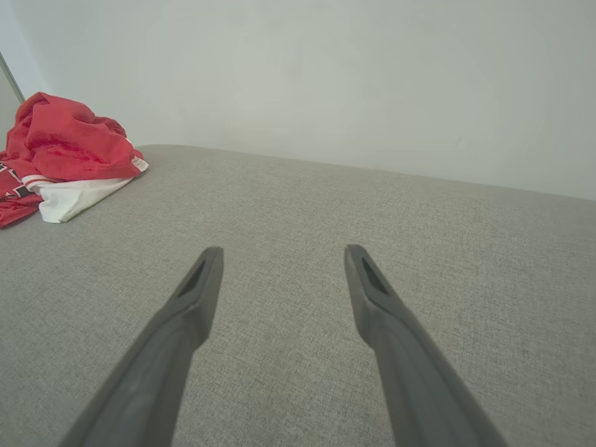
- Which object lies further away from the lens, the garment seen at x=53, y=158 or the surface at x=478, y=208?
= garment seen at x=53, y=158
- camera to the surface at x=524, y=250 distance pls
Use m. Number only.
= 0.239
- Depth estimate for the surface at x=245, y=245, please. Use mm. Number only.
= 271
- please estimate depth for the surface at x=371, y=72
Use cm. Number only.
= 49.9
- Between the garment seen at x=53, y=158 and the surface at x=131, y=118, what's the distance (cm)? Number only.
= 51.0
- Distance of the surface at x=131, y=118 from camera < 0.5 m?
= No.
